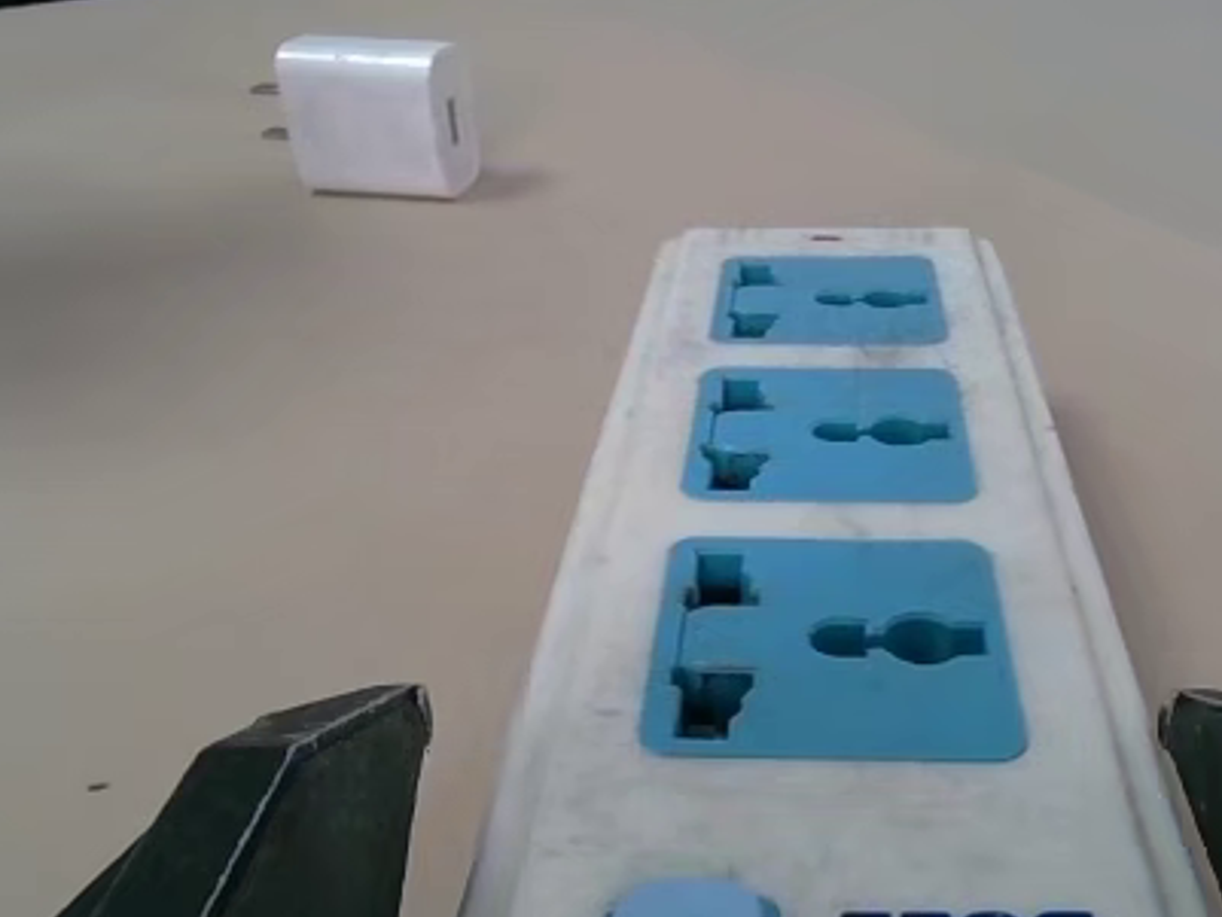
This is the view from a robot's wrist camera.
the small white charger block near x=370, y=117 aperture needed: 2 in.
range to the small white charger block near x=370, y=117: 11 in.
